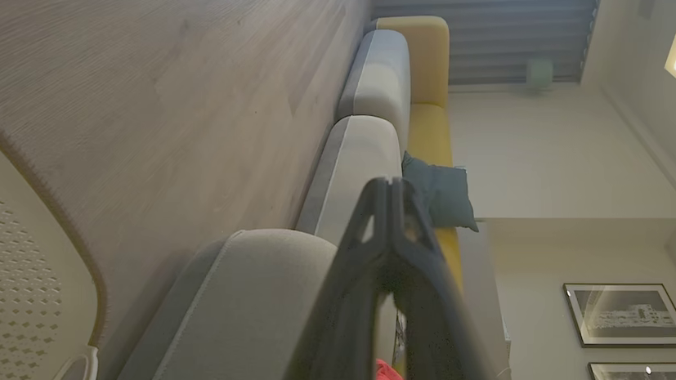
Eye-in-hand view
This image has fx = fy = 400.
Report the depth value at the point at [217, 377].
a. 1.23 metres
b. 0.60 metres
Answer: b.
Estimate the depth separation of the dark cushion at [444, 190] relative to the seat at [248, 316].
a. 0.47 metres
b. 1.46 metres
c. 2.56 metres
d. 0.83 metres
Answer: b.
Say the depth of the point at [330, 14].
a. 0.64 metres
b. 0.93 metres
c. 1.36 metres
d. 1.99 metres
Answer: d.
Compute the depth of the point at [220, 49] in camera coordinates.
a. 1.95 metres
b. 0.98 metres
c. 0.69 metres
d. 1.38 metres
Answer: b.
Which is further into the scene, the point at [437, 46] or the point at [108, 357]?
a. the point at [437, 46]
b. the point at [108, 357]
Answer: a.
